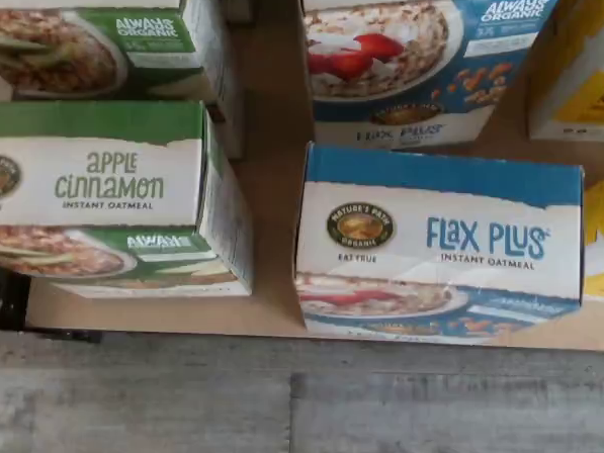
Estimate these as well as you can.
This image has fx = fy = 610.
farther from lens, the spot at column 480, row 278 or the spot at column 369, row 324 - the spot at column 369, row 324
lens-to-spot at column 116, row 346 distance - 0.543 m
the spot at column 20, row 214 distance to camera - 0.275 m
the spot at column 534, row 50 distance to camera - 0.500 m
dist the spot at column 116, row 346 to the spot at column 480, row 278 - 0.381 m
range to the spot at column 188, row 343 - 0.539 m
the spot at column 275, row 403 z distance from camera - 0.523 m
